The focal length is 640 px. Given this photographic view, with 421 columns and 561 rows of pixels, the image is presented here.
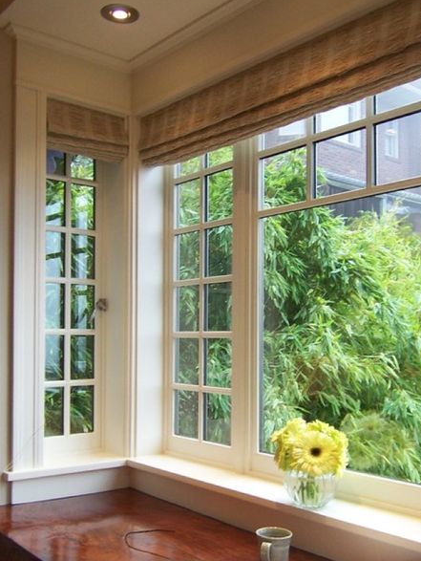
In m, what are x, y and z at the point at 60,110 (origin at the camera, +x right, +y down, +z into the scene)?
(-0.57, -0.65, 2.51)

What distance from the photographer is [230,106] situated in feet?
7.40

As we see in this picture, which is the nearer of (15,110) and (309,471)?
(309,471)

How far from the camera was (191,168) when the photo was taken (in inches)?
104

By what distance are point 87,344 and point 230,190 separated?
87 centimetres

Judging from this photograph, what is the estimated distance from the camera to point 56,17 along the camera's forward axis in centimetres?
230

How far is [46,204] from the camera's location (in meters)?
2.52

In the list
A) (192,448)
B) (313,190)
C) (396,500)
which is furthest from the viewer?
(192,448)

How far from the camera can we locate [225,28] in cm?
228

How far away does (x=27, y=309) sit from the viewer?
2345mm

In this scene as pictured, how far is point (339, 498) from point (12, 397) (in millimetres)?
1192

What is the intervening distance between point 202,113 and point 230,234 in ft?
1.47

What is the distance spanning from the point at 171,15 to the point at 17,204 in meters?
0.85

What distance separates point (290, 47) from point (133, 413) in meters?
1.47

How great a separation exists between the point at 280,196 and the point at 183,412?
96 centimetres

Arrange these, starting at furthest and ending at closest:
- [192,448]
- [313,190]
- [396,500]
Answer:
[192,448], [313,190], [396,500]

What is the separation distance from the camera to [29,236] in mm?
2371

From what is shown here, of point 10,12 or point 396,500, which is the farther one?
point 10,12

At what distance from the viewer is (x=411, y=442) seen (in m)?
1.74

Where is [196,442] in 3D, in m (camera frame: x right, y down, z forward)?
(-0.06, 0.63, 2.46)

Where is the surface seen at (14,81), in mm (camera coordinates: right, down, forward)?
(-715, -721, 2395)

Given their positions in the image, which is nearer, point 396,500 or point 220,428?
point 396,500

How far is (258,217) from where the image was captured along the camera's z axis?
227 centimetres
